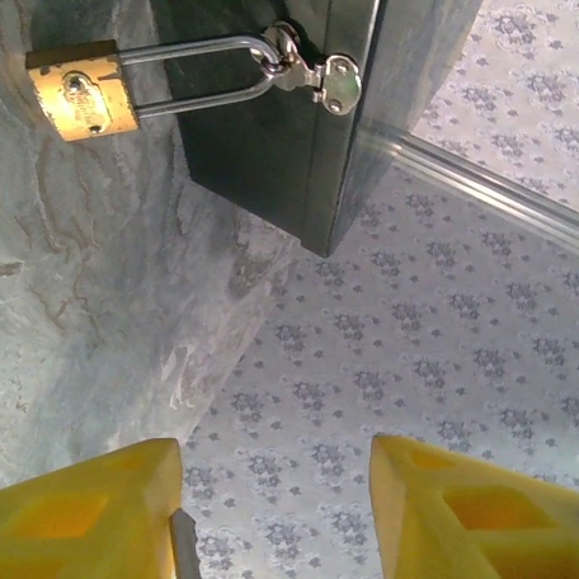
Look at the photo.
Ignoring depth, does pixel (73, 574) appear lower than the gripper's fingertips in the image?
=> yes
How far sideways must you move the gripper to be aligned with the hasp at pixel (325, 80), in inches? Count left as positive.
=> -0.6
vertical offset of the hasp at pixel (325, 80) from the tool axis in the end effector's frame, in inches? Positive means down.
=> -2.4
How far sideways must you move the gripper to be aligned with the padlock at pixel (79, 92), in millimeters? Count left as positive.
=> 56
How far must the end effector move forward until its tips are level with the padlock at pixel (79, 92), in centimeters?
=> 8.3
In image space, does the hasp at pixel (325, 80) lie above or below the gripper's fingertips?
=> above
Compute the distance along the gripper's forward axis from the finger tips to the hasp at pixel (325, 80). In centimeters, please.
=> 9.4
